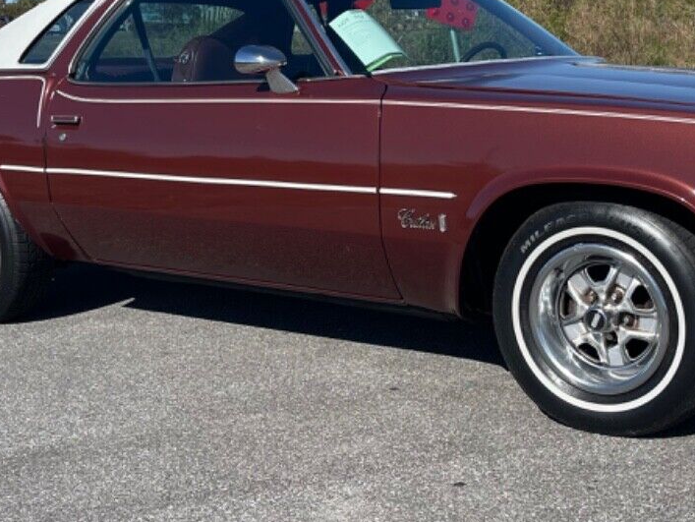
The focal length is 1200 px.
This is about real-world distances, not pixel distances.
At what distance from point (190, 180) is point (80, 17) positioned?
1138 millimetres

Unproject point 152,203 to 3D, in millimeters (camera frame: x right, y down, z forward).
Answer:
(-734, -221, 4642)

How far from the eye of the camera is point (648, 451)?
3.59 metres

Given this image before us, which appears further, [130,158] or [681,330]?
[130,158]

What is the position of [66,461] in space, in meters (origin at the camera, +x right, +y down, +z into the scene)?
(-0.84, 0.60, 3.78)

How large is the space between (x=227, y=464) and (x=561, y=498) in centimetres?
101

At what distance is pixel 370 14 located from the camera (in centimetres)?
450

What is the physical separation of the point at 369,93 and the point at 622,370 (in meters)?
1.25

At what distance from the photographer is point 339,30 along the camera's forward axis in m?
4.34

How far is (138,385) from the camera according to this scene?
4476mm

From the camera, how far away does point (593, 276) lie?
3749 millimetres

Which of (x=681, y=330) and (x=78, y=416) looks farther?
(x=78, y=416)

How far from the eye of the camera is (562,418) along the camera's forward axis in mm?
3780

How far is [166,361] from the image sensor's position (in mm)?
4761

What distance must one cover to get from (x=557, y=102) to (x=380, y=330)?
162cm

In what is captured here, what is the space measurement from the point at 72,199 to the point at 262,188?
1.01m

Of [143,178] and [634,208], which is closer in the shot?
[634,208]

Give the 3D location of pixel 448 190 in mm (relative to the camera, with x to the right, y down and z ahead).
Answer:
(324, -227, 3824)

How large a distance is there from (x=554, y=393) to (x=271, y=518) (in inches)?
39.8

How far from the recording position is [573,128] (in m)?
3.58

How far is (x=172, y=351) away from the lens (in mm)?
4888
